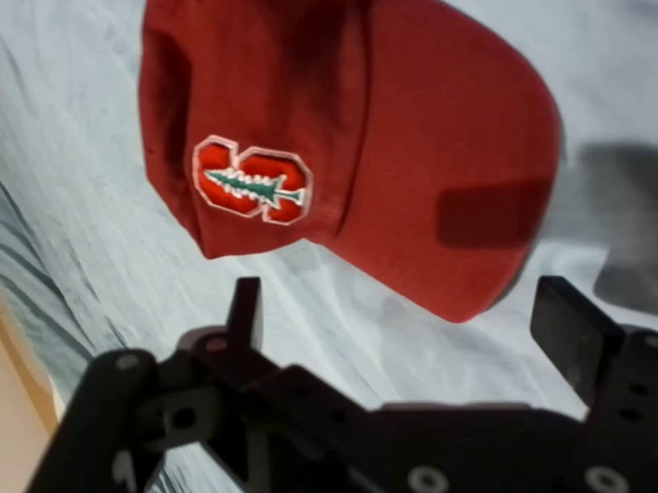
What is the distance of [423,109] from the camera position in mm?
190

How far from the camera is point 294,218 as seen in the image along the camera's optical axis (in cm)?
22.7

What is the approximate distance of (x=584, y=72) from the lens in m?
0.167

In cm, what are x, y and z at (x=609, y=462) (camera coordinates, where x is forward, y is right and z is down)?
(7.4, 4.0, 3.1)

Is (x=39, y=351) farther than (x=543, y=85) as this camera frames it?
Yes

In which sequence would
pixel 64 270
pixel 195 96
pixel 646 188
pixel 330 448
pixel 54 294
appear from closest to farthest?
pixel 330 448, pixel 646 188, pixel 195 96, pixel 64 270, pixel 54 294

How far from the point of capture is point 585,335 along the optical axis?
135 mm

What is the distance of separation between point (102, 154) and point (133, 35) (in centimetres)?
23.1

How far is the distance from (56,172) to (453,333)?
2.595 ft

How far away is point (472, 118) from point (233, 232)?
121 mm

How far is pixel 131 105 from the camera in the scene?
1.556ft

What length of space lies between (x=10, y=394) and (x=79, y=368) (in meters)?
0.451

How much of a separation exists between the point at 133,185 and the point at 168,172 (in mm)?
329

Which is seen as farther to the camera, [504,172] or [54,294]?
[54,294]

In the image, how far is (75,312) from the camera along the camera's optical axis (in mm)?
1236

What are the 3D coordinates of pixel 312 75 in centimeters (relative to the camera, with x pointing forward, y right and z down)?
(19.9, -0.7, -6.8)

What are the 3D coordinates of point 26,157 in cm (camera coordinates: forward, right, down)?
(98.5, -60.8, -18.0)

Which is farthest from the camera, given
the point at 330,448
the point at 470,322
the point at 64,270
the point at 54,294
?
the point at 54,294

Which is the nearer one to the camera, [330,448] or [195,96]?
[330,448]

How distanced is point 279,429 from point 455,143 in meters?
0.134

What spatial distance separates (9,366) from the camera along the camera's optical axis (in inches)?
58.28

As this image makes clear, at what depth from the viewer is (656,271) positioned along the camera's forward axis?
17.4 centimetres

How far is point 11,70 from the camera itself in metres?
0.787
